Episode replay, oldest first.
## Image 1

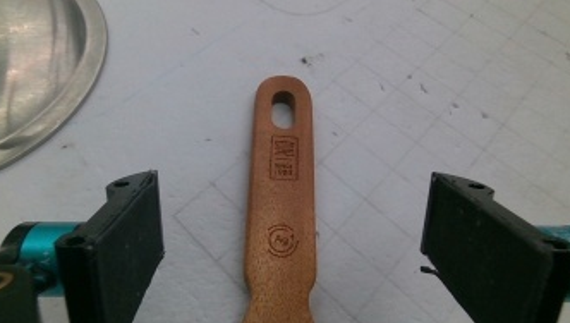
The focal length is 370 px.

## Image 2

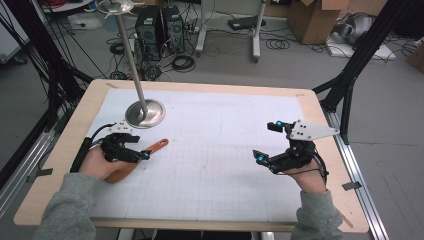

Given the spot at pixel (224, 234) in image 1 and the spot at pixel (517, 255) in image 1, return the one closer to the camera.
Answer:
The spot at pixel (517, 255) in image 1
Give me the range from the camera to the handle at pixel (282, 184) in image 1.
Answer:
Around 14.1 centimetres
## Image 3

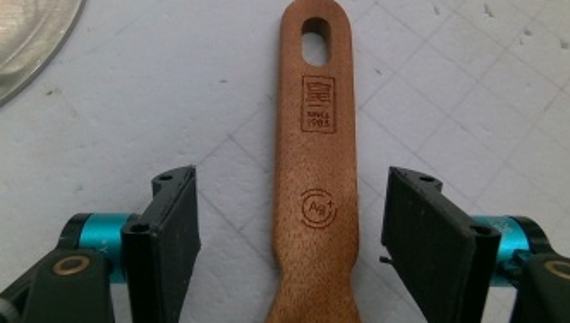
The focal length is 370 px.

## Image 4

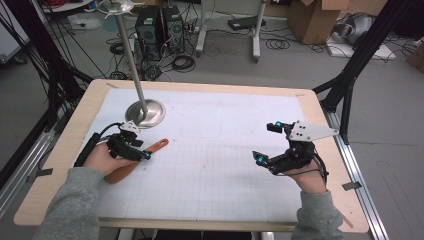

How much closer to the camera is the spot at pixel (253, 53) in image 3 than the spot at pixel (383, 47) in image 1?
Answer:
6.5 centimetres
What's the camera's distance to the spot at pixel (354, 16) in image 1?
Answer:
Around 21.0 centimetres
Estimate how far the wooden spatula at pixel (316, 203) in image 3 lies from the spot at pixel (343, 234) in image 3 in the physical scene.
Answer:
Around 1.2 centimetres
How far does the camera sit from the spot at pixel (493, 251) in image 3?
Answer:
Around 6.7 centimetres
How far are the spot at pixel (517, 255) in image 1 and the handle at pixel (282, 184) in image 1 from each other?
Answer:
Around 8.3 centimetres
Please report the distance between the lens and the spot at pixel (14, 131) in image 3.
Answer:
Around 11.5 centimetres
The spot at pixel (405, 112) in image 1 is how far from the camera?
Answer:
Around 17.9 centimetres
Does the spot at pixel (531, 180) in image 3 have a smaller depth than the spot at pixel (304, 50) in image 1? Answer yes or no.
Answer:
Yes
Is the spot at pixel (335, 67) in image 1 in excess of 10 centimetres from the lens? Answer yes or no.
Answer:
Yes
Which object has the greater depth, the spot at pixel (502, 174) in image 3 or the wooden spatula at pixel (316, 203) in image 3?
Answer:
The spot at pixel (502, 174) in image 3
